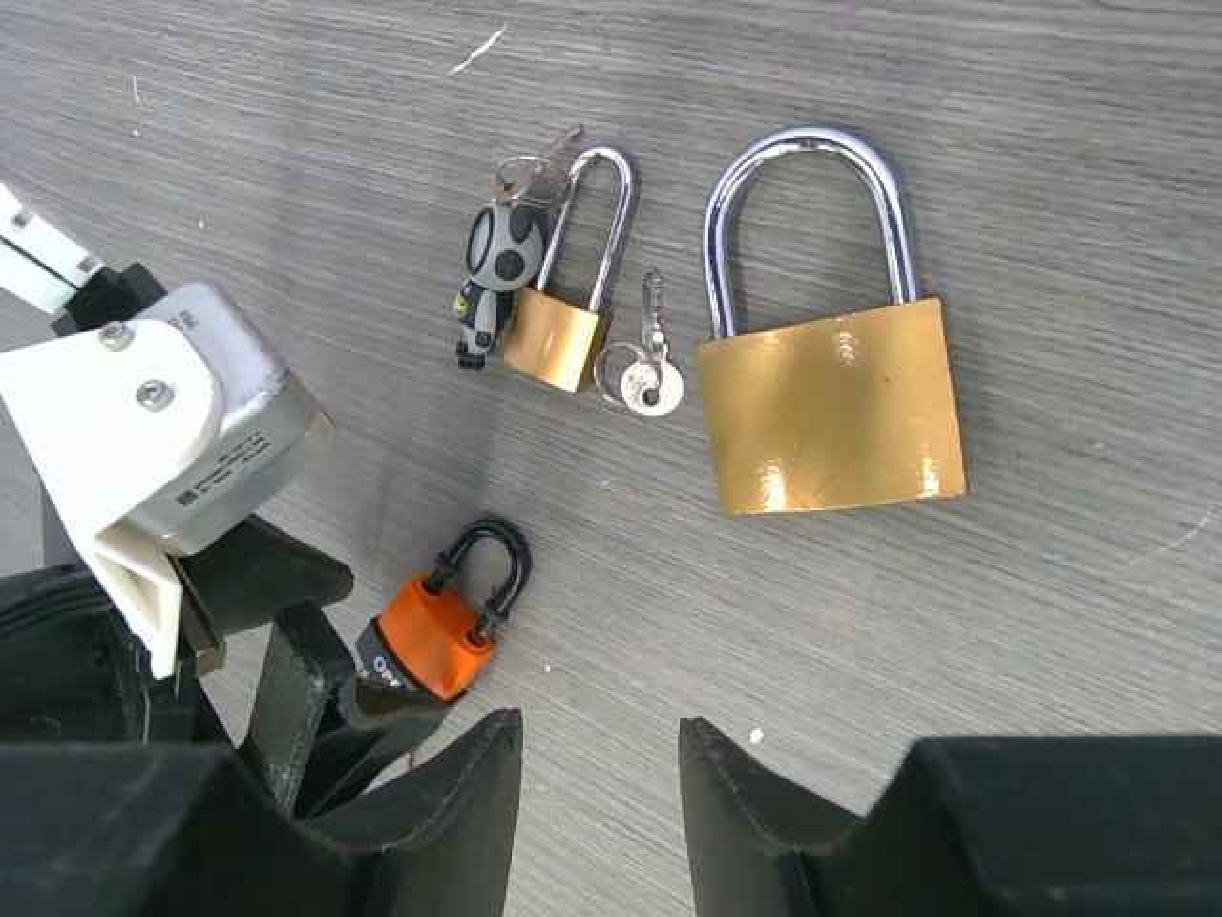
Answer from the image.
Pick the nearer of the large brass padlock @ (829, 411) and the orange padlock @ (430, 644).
large brass padlock

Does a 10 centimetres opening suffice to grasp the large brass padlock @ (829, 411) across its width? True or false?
True.

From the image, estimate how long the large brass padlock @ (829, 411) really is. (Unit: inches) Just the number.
3.9

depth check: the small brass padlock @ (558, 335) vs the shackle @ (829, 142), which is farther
small brass padlock

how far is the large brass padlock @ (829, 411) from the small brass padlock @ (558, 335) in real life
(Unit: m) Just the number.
0.090

